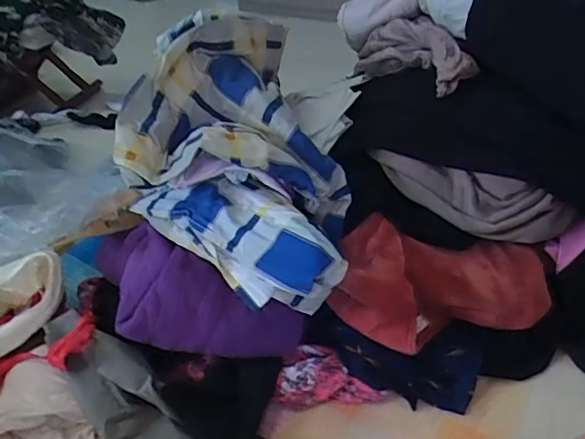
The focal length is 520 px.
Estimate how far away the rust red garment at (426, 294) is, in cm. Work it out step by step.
Opposite edges: (343, 254), (552, 296)
Actual span ≈ 29.1 cm
Span in pixels = √((552 - 343)² + (296 - 254)²) = 213 px
Distance from the camera = focal length · actual span / span in pixels = 520 · 29.1 / 213 = 71.0 cm
